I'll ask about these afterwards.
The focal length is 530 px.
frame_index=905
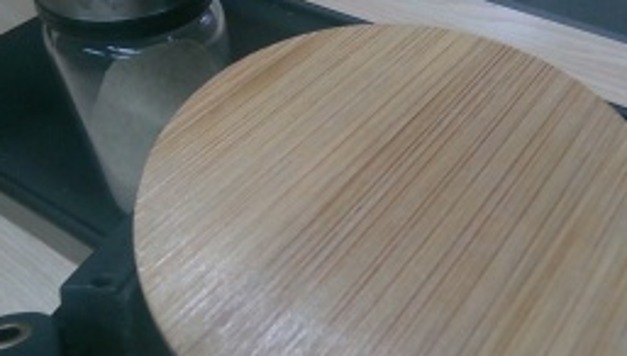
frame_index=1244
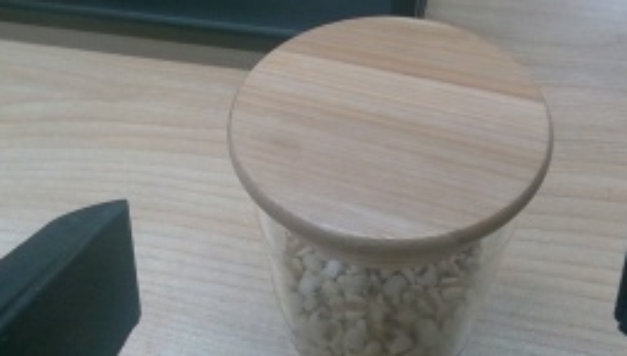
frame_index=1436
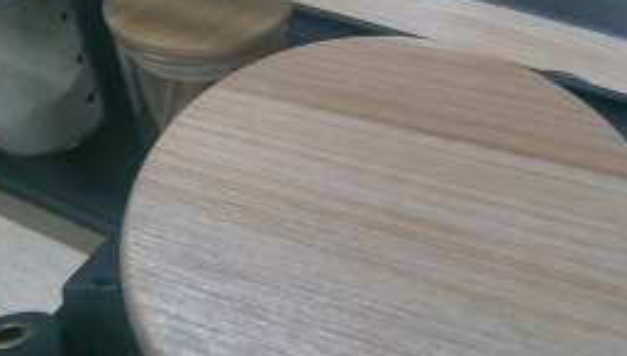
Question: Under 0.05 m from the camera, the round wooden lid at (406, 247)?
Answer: No

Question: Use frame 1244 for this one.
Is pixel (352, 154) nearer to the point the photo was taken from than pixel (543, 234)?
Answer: Yes

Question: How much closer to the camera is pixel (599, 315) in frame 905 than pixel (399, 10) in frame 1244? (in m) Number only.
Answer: 0.142

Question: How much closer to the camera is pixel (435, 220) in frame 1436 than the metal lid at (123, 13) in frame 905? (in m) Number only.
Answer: 0.076

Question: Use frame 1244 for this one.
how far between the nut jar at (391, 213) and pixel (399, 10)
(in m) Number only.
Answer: 0.136

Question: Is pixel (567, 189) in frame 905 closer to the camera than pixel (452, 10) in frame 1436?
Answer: Yes

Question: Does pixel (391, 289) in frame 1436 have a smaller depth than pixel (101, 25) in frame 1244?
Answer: Yes

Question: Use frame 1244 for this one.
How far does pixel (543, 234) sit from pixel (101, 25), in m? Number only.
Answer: 0.224

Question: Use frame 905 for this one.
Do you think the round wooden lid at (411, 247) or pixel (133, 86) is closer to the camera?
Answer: round wooden lid at (411, 247)

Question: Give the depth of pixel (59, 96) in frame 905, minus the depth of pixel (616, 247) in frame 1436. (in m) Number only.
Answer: 0.199

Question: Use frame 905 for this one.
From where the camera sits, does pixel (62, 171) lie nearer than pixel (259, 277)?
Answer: No

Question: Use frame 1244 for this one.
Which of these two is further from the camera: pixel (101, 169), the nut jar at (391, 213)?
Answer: pixel (101, 169)

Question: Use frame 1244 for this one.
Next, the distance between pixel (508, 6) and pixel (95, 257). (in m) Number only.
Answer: 0.254

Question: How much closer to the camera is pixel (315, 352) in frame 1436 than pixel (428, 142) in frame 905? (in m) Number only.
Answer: 0.020

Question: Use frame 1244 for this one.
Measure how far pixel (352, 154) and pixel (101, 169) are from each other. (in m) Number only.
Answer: 0.147

